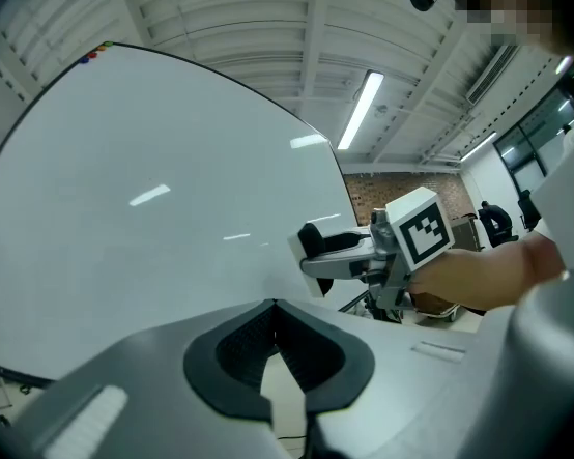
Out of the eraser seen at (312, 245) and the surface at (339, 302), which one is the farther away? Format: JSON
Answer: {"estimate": "surface at (339, 302)"}
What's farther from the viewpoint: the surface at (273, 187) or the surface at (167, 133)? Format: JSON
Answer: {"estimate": "surface at (273, 187)"}
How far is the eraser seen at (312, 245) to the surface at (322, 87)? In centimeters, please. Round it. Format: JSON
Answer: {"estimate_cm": 261}
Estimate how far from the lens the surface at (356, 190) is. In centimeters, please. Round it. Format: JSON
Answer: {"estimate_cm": 298}
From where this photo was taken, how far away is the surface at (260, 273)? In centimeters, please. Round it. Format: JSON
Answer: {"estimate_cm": 32}
